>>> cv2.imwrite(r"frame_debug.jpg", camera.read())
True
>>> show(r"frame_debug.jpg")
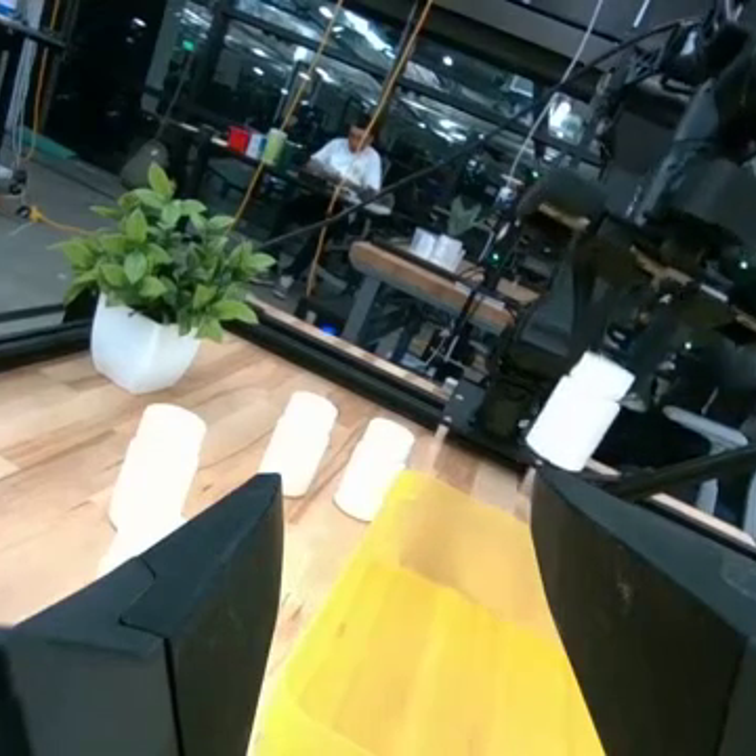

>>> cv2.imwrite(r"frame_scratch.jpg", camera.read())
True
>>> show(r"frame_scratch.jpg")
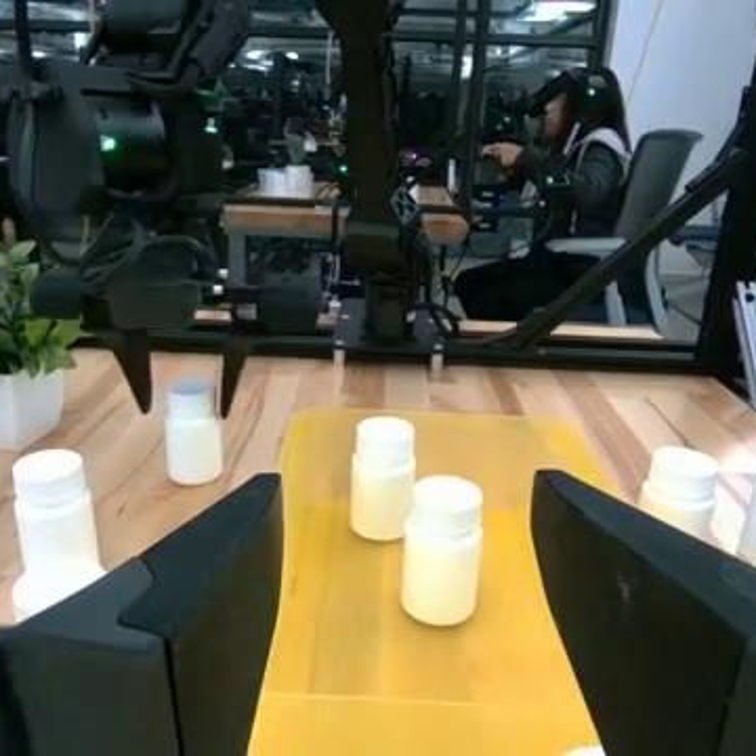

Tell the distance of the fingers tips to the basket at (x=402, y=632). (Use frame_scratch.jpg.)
From the fingertips, the distance to the basket at (x=402, y=632) comes to 268 millimetres.
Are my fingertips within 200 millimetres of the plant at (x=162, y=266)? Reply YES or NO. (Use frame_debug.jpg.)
NO.
